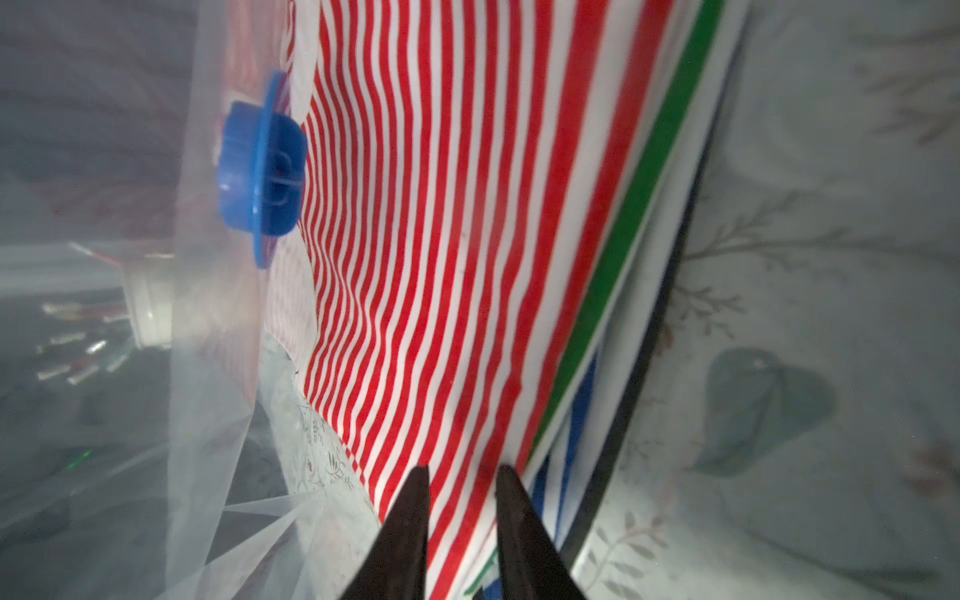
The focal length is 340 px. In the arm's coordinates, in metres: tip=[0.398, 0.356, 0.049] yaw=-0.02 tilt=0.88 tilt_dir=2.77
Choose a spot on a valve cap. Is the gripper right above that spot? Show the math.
Valve cap: pixel (260, 167)
Going straight down, the gripper lands at: (491, 471)
Offset right in the image ≈ -0.039 m
Offset up in the image ≈ 0.080 m
Image right, in the arm's axes = (cos(yaw), sin(yaw)) = (cos(-0.02), sin(-0.02)) = (1.000, -0.020)
Image up, in the arm's axes = (-sin(yaw), cos(yaw)) = (0.020, 1.000)
Move = offset right * image right + offset up * image up = -0.039 * (1.000, -0.020) + 0.080 * (0.020, 1.000) = (-0.037, 0.081) m
Target = tip + move = (0.398, 0.356) + (-0.037, 0.081) = (0.361, 0.437) m
Length of the move = sqrt((-0.037)^2 + 0.081^2) = 0.089 m
Lined up (within 0.02 m)? 0.089 >= 0.02, so no
